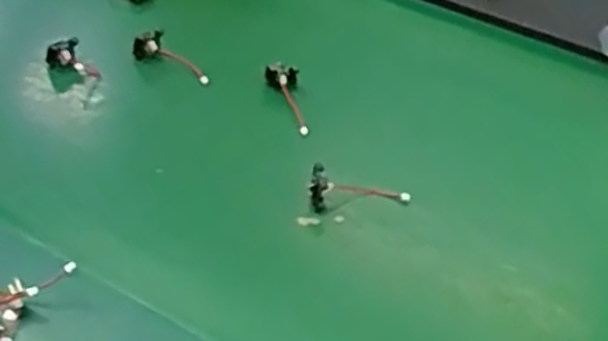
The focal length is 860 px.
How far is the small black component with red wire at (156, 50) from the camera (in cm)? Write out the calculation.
Edges: (131, 49), (209, 78)
Real size ≈ 6.1 cm
Size in the image = √((209 - 131)² + (78 - 49)²) = 83 px
Distance = focal length × real size / size in the image = 860 × 6.1 / 83 = 63.2 cm
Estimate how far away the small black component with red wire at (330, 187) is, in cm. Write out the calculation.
Edges: (311, 171), (409, 204)
Real size ≈ 6.4 cm
Size in the image = √((409 - 311)² + (204 - 171)²) = 103 px
Distance = focal length × real size / size in the image = 860 × 6.4 / 103 = 53.4 cm
